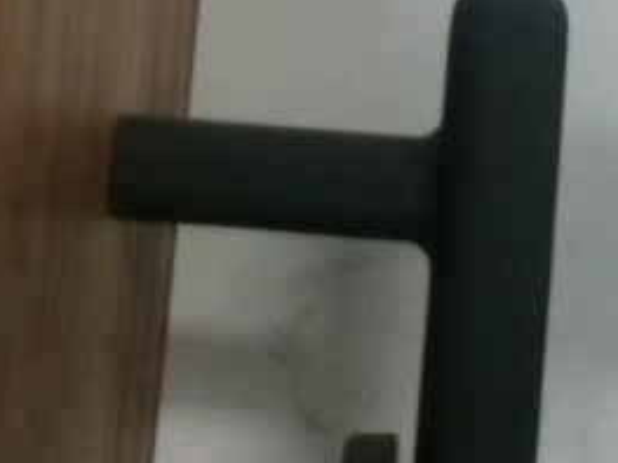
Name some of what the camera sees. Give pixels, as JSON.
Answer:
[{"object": "black T-shaped handle", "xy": [487, 290]}]

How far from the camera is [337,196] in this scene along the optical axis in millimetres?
153

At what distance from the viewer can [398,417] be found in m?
0.245

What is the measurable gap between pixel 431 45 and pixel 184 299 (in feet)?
0.202

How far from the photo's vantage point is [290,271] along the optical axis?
248mm

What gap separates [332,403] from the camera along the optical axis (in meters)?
0.246

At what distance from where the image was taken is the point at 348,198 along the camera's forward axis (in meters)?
0.153

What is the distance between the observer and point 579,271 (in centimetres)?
24.5

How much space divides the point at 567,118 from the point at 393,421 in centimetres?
6.1

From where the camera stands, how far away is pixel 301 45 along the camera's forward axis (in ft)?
0.822

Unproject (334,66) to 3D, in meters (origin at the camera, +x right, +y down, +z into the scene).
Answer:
(0.004, -0.029, 0.250)

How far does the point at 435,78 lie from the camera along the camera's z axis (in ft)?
0.817

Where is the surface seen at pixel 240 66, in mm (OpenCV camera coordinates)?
(-12, -29, 251)
